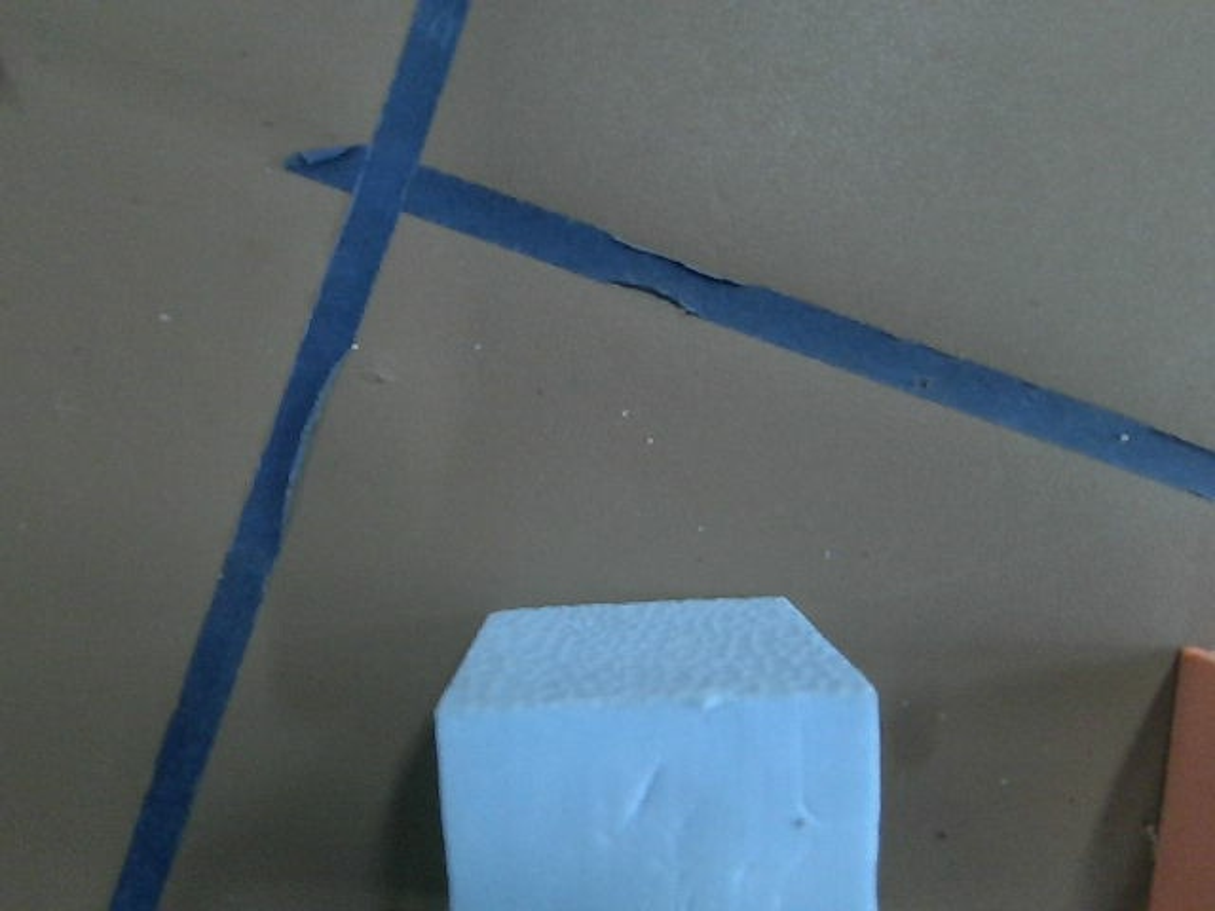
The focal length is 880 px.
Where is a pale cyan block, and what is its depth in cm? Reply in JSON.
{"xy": [665, 754], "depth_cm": 11.6}
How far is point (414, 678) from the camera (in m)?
0.172
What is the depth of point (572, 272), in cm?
16.8
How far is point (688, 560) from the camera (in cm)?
17.1
